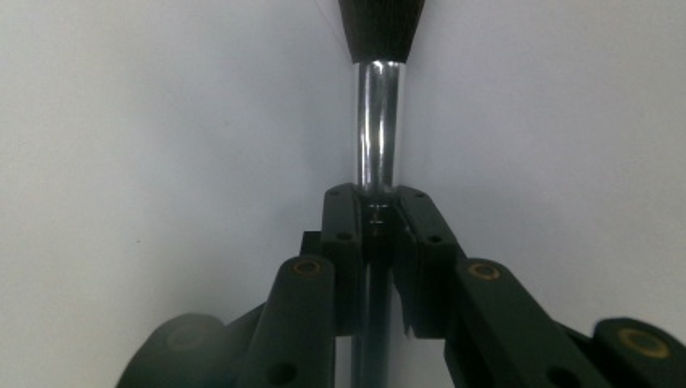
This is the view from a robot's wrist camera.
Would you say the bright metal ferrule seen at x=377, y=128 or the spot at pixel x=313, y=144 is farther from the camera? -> The spot at pixel x=313, y=144.
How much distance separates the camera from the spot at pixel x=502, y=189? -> 10.1 centimetres.
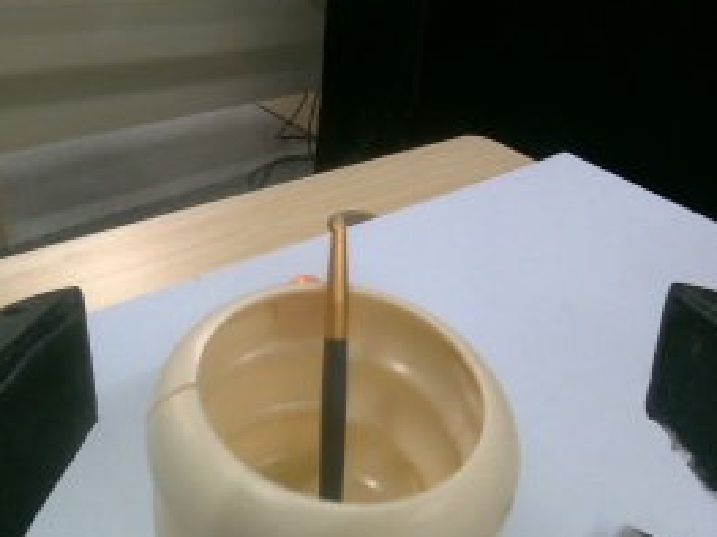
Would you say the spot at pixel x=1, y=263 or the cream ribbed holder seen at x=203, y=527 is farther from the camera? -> The spot at pixel x=1, y=263.
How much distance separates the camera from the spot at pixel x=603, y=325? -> 36.6 centimetres.
